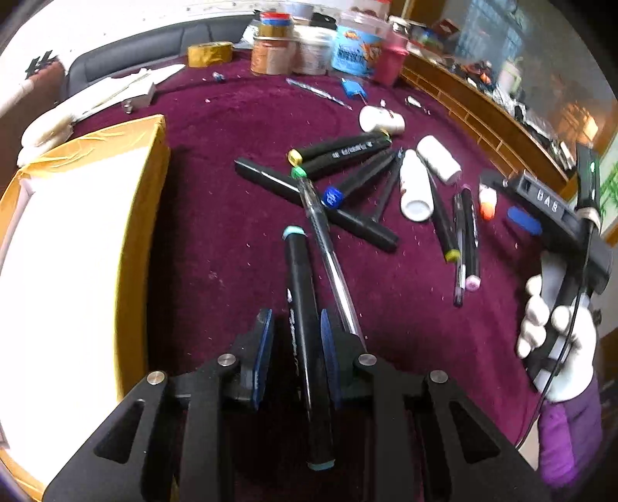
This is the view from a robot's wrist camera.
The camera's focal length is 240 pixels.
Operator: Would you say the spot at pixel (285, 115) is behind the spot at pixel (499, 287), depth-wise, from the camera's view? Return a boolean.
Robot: True
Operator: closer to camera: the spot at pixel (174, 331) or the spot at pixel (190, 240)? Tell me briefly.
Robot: The spot at pixel (174, 331) is in front.
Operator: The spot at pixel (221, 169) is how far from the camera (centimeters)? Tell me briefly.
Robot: It's about 19.4 centimeters away.
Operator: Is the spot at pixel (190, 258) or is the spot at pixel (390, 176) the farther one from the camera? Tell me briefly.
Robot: That's the spot at pixel (390, 176).
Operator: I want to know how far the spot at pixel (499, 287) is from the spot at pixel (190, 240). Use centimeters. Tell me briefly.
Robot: They're about 28.1 centimeters apart.
